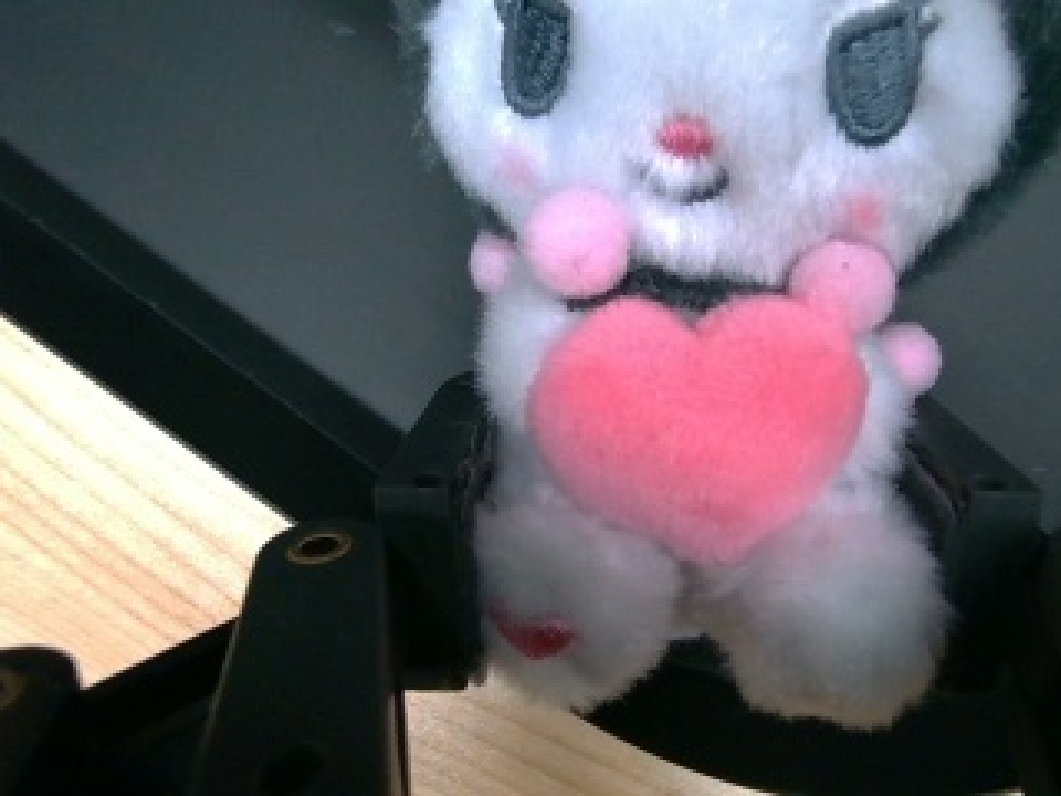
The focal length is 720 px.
[request] how wide would u say the pink heart at column 691, row 419 is
Answer in m.
[reply] 0.026
[request] depth of the small white plush toy
Answer in m.
[reply] 0.056
